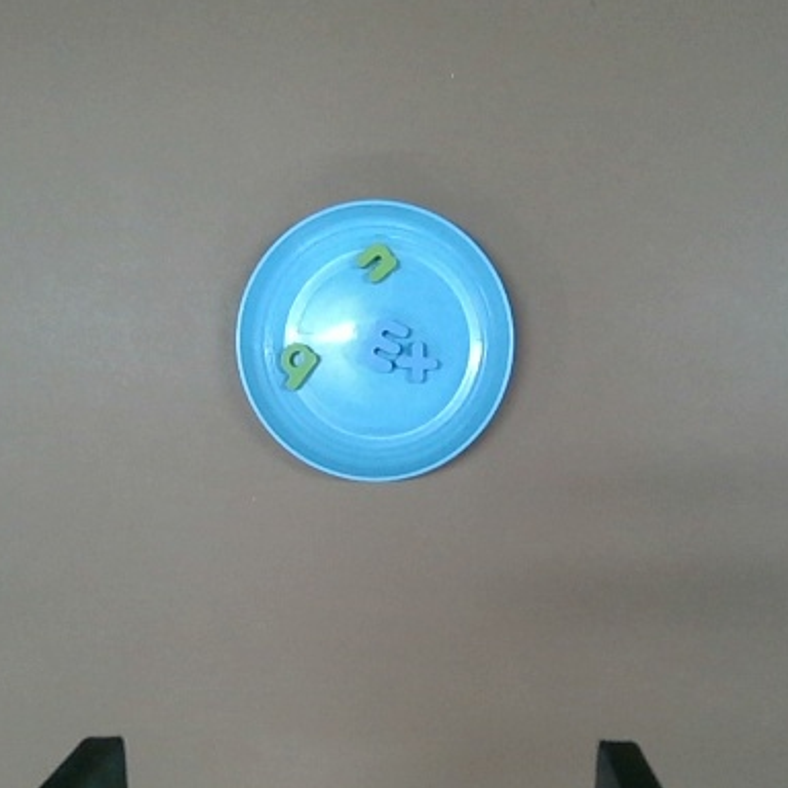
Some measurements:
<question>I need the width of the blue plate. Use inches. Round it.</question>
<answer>~8 inches</answer>
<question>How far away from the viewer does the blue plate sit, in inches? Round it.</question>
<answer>~23 inches</answer>
